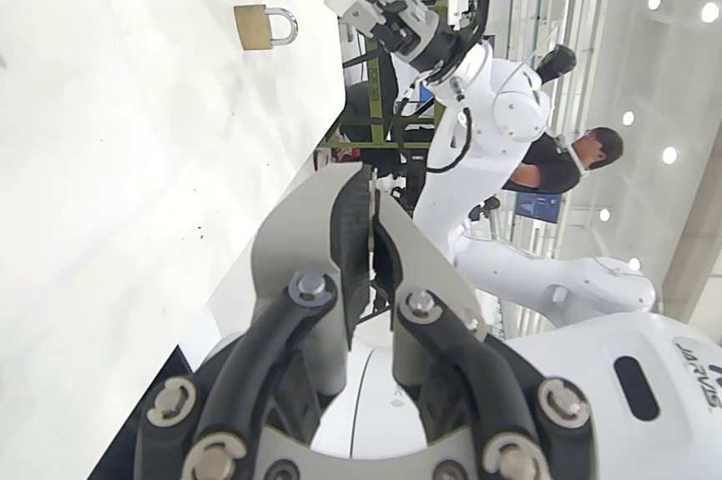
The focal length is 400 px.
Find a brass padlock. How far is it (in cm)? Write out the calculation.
Pixel: (253, 20)
Endpoints: (265, 7), (265, 49)
Apparent size = 49 - 7 = 42 px
Actual size ≈ 4.2 cm
Distance from the camera = focal length × actual size / apparent size = 400 × 4.2 / 42 = 40.0 cm
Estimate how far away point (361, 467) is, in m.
0.060
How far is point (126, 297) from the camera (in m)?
0.278
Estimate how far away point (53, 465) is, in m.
0.220
